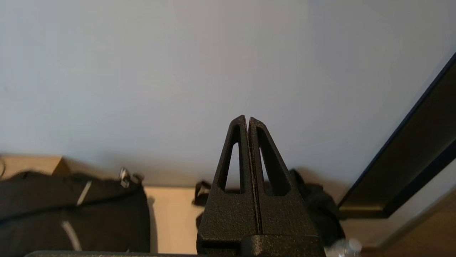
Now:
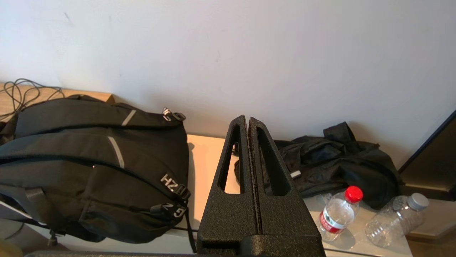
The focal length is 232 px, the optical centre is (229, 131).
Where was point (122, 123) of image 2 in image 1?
[77, 202]
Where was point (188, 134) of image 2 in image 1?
[148, 187]
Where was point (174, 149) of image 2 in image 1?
[134, 218]
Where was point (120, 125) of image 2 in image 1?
[74, 205]
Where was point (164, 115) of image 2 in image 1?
[122, 179]
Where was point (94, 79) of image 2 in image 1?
[41, 144]
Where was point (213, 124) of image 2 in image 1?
[172, 177]
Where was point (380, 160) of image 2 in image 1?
[323, 203]
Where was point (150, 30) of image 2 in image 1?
[102, 103]
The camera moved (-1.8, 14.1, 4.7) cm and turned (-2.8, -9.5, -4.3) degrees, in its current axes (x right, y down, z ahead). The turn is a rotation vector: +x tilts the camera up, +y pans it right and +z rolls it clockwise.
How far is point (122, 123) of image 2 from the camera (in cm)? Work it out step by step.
In image 1: (77, 202)
Lens distortion: small
With the camera's turn undone = (77, 202) rotated by (2.8, 9.5, 4.3) degrees = (125, 175)
Parallax in y = 175 - 123 = 52 px
Pixels from centre = 175 - 131 = 44 px
Depth = (focal length * move down - pixels from centre * move ahead) / parallax = (232 * 14.1 - 44 * 4.7) / 52 = (3271.2 - 206.8) / 52 = 3064.4 / 52 = 58.9 cm
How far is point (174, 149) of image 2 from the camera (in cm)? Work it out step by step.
In image 1: (134, 218)
Lens distortion: small
With the camera's turn undone = (134, 218) rotated by (2.8, 9.5, 4.3) degrees = (172, 196)
Parallax in y = 196 - 149 = 47 px
Pixels from centre = 196 - 131 = 65 px
Depth = (focal length * move down - pixels from centre * move ahead) / parallax = (232 * 14.1 - 65 * 4.7) / 47 = (3271.2 - 305.5) / 47 = 2965.7 / 47 = 63.1 cm
